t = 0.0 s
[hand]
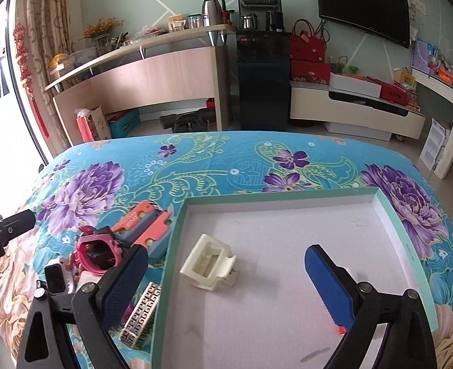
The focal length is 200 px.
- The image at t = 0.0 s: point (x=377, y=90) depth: 100 cm
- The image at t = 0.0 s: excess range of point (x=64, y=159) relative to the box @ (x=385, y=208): 23 cm
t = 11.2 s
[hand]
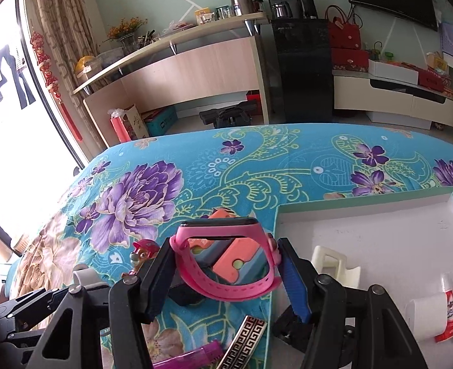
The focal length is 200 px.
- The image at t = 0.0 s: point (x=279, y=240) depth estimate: 22 cm
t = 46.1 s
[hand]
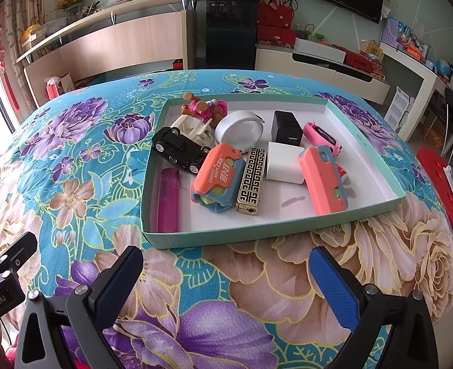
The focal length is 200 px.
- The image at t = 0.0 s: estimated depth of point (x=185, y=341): 14 cm
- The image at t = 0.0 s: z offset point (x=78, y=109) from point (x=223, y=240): 89 cm
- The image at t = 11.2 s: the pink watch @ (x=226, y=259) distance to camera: 19 cm
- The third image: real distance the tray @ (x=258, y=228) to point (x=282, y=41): 157 cm
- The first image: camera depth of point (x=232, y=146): 38 cm
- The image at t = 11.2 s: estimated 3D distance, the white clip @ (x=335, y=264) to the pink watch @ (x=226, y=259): 10 cm
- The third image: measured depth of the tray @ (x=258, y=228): 15 cm
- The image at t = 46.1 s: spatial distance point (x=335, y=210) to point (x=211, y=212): 12 cm
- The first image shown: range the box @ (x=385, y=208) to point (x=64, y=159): 77 cm
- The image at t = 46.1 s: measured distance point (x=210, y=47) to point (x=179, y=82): 95 cm
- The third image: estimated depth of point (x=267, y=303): 13 cm
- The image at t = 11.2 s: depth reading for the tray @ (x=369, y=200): 18 cm
